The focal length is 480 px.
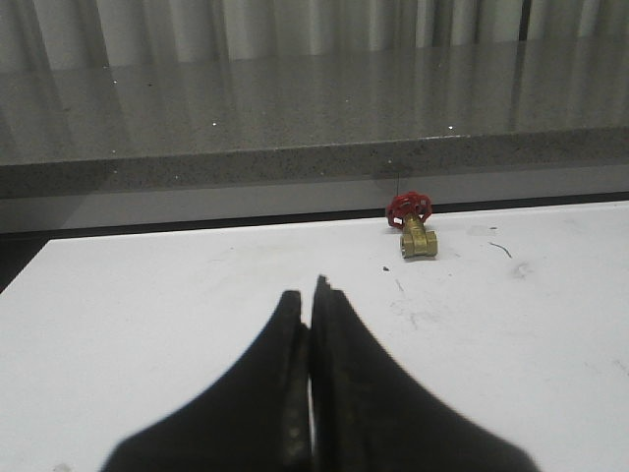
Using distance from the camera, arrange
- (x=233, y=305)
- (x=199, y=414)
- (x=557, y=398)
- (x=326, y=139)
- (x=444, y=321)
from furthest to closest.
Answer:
(x=326, y=139), (x=233, y=305), (x=444, y=321), (x=557, y=398), (x=199, y=414)

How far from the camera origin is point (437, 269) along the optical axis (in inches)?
18.74

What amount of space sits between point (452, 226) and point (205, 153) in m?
0.291

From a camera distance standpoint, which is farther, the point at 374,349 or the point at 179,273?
the point at 179,273

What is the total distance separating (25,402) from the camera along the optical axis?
35.4cm

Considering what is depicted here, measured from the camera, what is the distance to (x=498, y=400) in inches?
13.06

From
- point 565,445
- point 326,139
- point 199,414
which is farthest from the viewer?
point 326,139

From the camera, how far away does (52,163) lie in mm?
544

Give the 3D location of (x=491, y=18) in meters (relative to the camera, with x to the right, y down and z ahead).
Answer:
(0.402, -0.445, 1.105)

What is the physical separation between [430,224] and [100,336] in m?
0.359

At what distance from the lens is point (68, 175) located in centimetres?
55.1

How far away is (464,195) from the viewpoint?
58.0 cm

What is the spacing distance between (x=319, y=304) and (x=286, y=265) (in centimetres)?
39.0

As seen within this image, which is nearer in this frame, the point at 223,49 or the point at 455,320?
the point at 455,320

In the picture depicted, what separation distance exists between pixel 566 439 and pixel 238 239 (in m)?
0.367

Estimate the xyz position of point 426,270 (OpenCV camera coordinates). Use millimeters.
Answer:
(109, 56, 476)

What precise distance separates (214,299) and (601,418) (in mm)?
317

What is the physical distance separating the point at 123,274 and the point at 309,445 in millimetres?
474

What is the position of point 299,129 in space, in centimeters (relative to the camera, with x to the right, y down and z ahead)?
(-2.0, -10.6, 60.3)

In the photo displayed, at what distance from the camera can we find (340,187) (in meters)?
0.571

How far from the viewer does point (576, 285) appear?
0.440 m

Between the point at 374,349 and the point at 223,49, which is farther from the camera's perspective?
the point at 223,49

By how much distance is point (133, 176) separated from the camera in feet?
1.817
